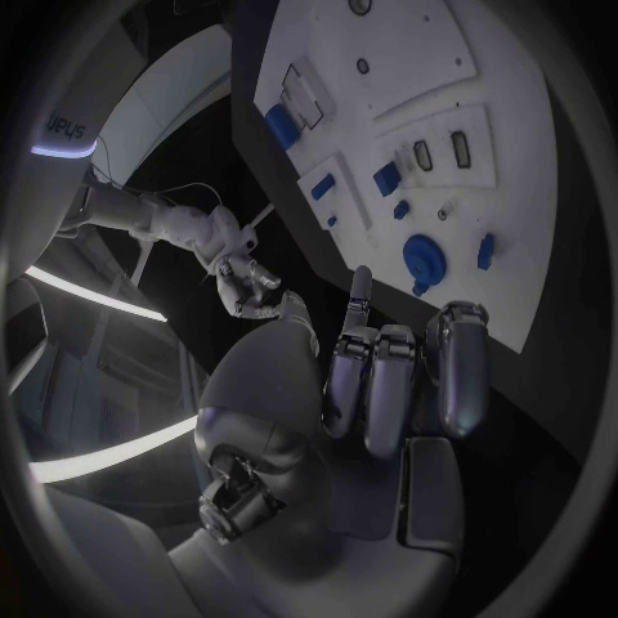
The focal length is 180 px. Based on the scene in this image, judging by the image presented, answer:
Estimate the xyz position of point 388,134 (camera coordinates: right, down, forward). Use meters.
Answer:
(0.075, -0.138, 0.131)

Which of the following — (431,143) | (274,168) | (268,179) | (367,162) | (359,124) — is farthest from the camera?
(268,179)

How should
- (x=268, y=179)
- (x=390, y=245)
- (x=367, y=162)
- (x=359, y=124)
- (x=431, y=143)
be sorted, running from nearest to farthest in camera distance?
(x=431, y=143)
(x=359, y=124)
(x=367, y=162)
(x=390, y=245)
(x=268, y=179)

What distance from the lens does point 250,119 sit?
1.048 feet

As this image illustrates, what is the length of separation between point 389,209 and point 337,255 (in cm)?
27.8

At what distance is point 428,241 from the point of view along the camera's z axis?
185 mm

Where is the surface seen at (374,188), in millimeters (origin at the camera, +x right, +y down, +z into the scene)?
(85, -133, 211)

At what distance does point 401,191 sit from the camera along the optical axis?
178 millimetres

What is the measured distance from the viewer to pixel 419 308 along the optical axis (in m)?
0.309

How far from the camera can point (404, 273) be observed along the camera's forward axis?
10.98 inches

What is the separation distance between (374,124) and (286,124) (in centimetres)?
15.5

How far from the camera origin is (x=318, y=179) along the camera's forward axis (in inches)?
10.89

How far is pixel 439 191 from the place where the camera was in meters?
0.134

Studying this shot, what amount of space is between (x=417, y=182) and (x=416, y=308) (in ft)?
0.741

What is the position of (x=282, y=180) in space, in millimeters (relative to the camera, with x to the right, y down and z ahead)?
(-82, -292, 447)

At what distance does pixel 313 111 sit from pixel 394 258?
0.715 ft

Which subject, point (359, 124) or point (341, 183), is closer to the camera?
point (359, 124)

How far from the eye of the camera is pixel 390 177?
151 millimetres

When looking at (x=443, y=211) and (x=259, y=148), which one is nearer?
(x=443, y=211)

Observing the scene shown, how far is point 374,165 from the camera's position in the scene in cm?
17.4

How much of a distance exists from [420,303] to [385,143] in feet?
0.775

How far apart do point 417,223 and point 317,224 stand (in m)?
0.320
